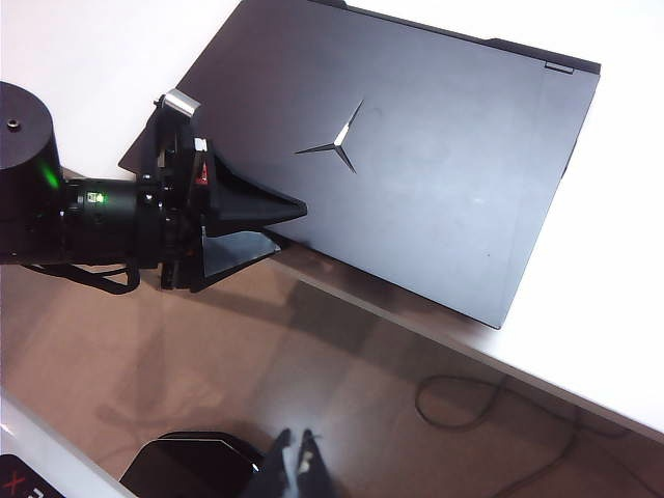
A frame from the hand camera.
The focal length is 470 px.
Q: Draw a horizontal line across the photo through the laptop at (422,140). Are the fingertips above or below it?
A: In the photo, the fingertips are below the laptop at (422,140).
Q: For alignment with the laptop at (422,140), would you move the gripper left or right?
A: Right, judging by the image.
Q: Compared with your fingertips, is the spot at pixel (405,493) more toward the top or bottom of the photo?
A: The spot at pixel (405,493) is nearer the bottom of the photo than the fingertips.
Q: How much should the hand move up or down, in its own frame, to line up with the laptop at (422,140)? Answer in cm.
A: You'd move 5.2 centimetres down.
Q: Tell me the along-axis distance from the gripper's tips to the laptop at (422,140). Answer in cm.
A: Roughly 33.2 centimetres.
